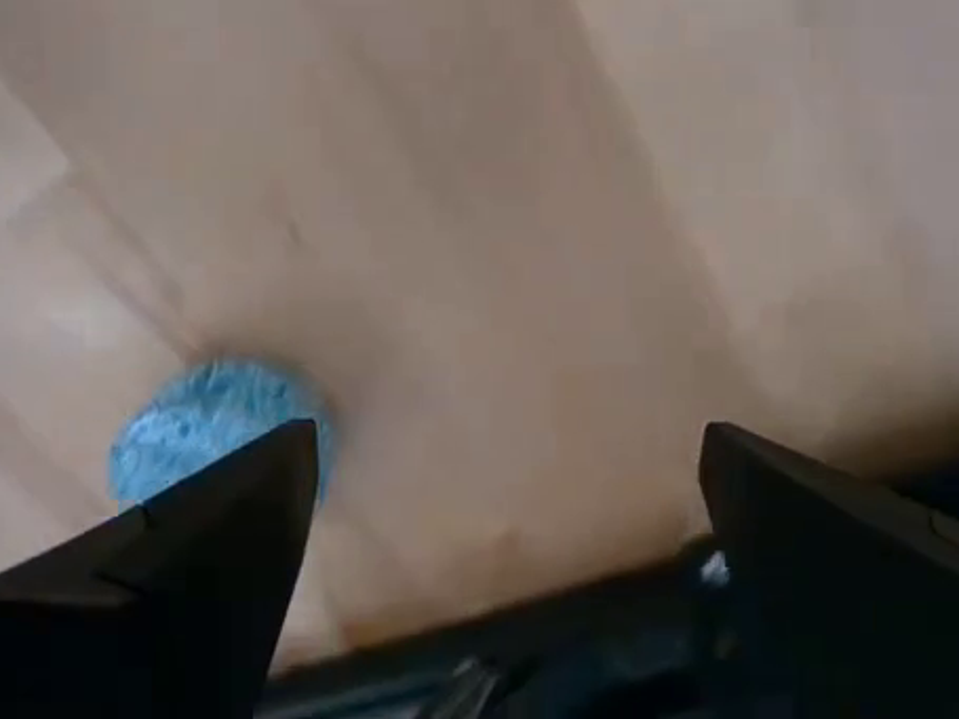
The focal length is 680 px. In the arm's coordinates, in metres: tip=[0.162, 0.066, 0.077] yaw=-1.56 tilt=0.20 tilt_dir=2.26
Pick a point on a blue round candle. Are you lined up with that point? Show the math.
Blue round candle: at (213, 435)
Spot straight below the gripper: (541, 258)
Offset right in the picture ≈ -0.084 m
Offset up in the picture ≈ -0.042 m
Picture right, in the arm's axes = (cos(yaw), sin(yaw)) = (cos(-1.56), sin(-1.56)) = (0.011, -1.000)
Picture up, in the arm's axes = (-sin(yaw), cos(yaw)) = (1.000, 0.011)
Move = offset right × picture right + offset up × picture up = -0.084 × (0.011, -1.000) + (-0.042) × (1.000, 0.011) = (-0.043, 0.084) m
Target = tip + move = (0.162, 0.066) + (-0.043, 0.084) = (0.119, 0.150) m
Distance to move = √((-0.043)² + 0.084²) = 0.094 m
Lined up (within 0.02 m)? 0.094 ≥ 0.02, so no
